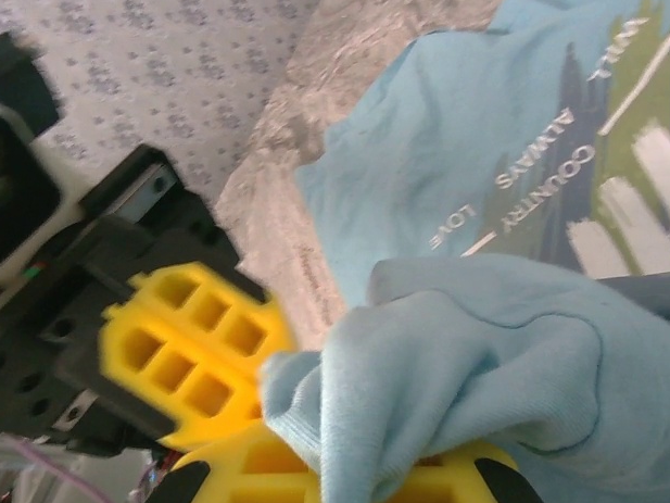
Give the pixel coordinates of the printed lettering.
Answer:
[557, 170]

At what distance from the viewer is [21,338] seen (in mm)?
119

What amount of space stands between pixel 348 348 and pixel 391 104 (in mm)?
402

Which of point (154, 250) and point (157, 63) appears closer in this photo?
point (154, 250)

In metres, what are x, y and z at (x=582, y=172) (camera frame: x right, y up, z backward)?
(0.159, 0.051, -0.269)

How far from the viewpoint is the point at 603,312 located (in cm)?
8.7

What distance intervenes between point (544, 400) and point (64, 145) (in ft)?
2.472

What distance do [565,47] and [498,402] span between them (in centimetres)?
31.6

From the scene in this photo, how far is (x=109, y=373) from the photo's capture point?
0.367ft

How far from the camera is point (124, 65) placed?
2.168 ft

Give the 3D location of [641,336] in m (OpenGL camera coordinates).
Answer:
(0.060, -0.017, -0.082)

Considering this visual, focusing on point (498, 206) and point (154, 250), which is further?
point (498, 206)

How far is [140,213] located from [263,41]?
28.17 inches

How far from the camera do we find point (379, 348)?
6.7cm

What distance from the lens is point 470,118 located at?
1.178 ft

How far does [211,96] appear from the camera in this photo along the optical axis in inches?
29.21

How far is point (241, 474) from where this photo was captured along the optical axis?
0.062 m

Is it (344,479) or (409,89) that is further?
(409,89)
